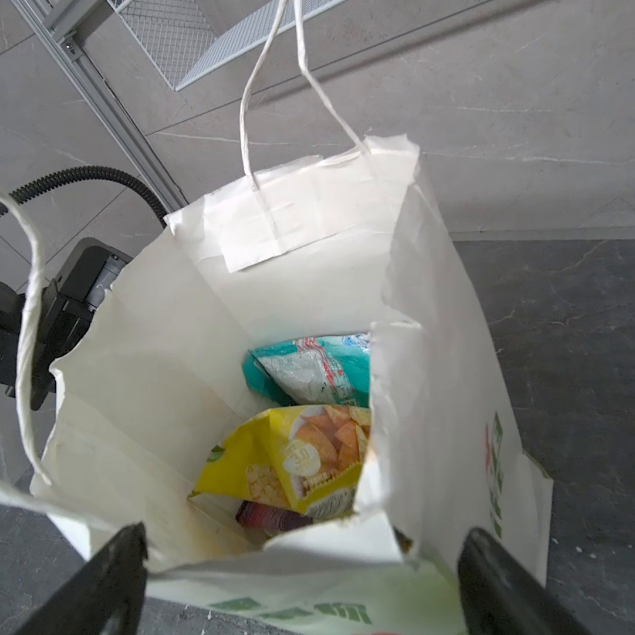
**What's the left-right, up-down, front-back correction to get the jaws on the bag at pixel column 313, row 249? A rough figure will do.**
0 inches to the right, then 1 inch up, then 7 inches forward

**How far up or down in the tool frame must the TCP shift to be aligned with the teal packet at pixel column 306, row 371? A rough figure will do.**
3 inches down

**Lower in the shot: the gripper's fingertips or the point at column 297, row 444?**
The gripper's fingertips

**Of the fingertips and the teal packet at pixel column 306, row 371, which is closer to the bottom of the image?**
The fingertips

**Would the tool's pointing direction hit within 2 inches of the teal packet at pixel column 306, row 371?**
Nope

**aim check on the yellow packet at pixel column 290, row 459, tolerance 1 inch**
Nope

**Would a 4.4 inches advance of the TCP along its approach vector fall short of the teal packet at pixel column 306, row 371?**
Yep

